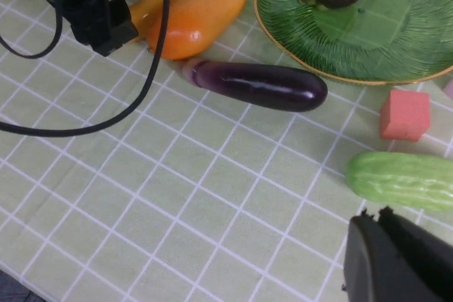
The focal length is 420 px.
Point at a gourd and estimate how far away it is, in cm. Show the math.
Pixel: (419, 181)
Edges: (417, 208), (424, 155)
Size in the image = sqrt((424 - 417)^2 + (208 - 155)^2) = 53 px
Actual size ≈ 4.6 cm
Depth = focal length * actual size / size in the image = 420 * 4.6 / 53 = 36.5 cm
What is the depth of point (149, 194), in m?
0.41
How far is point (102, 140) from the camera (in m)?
0.45
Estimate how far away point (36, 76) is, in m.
0.49
